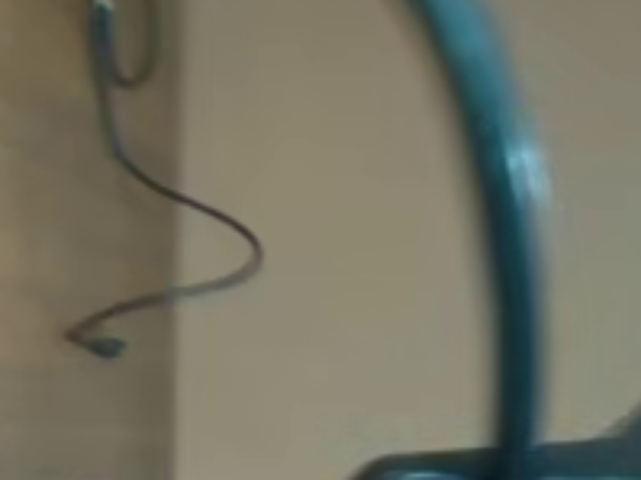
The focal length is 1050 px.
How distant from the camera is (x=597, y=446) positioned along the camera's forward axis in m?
0.13

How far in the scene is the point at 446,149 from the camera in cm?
89.7

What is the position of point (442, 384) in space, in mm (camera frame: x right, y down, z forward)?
(101, 118, 870)

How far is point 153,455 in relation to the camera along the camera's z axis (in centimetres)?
86.3

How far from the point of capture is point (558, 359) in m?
0.85

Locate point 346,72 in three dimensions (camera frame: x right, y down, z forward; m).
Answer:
(0.023, -0.150, 0.927)

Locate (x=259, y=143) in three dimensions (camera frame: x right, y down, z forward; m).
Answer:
(-0.055, -0.087, 0.935)

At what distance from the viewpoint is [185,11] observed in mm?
956

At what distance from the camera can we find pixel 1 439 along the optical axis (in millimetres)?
641

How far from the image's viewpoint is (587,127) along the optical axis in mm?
870

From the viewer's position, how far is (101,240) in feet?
2.56

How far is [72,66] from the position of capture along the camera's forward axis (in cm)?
73.9

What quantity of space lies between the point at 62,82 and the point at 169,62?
20.7 cm
